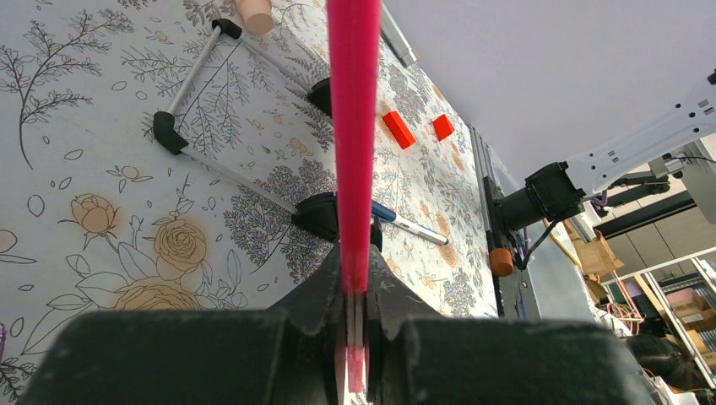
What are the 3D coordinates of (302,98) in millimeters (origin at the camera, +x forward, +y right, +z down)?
(341, -54, -102)

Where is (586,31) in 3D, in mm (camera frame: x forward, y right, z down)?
(721, 455, -352)

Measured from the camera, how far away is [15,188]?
14.2cm

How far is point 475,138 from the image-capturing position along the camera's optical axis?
838 mm

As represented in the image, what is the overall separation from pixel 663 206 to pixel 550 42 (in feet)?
11.36

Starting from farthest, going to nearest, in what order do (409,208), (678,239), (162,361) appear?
(678,239)
(409,208)
(162,361)

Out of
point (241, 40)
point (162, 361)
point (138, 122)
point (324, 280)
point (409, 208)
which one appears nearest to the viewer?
point (162, 361)

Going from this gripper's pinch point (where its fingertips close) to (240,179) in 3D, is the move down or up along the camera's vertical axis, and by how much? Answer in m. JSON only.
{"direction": "up", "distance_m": 0.036}

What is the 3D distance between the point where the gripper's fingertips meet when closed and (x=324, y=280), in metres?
0.05

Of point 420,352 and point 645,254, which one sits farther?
point 645,254

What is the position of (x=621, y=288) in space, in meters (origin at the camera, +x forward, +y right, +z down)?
(3.349, 2.437, 0.763)

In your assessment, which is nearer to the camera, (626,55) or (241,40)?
(241,40)

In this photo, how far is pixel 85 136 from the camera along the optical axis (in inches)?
6.80

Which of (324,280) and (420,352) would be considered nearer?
(420,352)

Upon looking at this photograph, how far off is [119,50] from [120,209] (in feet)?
0.35

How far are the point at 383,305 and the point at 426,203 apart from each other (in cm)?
37.0

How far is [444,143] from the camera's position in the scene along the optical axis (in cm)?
62.8

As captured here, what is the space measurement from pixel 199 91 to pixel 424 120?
42.3cm

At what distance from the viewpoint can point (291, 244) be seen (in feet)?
0.79

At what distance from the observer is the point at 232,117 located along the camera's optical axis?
0.26 metres

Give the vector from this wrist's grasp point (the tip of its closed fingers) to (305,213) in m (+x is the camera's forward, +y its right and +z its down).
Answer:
(0.099, -0.035, -0.014)

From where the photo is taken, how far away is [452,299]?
0.38m

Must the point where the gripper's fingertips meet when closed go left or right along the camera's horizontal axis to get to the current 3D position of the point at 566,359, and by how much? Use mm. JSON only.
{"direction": "right", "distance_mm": 20}

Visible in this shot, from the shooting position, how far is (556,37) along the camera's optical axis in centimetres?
73.4

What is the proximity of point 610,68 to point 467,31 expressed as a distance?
0.32 m

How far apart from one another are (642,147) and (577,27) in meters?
0.39

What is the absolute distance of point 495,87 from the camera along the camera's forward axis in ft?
2.67
